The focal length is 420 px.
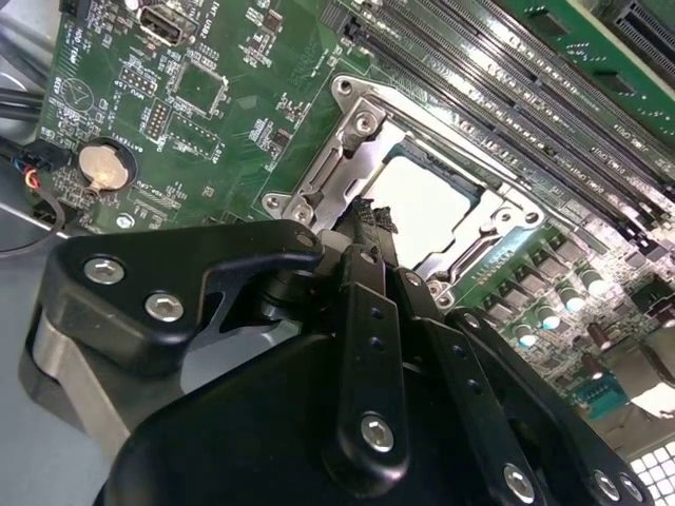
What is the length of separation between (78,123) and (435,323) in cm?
15.7

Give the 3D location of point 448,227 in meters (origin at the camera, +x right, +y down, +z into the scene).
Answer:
(0.046, -0.010, 0.171)

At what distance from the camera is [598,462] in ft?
0.268

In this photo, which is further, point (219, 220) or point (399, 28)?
point (219, 220)

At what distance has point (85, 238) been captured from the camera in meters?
0.074

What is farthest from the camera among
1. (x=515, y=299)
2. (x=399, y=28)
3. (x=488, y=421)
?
(x=515, y=299)

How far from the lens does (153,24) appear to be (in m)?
0.132

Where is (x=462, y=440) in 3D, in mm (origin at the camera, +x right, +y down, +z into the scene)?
(21, 32, 70)

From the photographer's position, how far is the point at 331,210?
171 mm

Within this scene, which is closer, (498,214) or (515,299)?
(498,214)

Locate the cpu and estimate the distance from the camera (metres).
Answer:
(428,205), 0.165 metres

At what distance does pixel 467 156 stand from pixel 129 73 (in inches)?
5.12

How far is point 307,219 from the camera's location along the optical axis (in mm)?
174

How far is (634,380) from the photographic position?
0.194m

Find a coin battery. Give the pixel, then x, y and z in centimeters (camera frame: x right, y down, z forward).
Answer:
(101, 162), at (-9.4, -3.6, 16.7)

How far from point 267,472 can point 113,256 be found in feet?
0.149

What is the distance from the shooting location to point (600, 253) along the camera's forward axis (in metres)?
0.182

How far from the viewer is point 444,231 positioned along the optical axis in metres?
0.172

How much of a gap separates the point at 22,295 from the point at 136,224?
5.2 cm
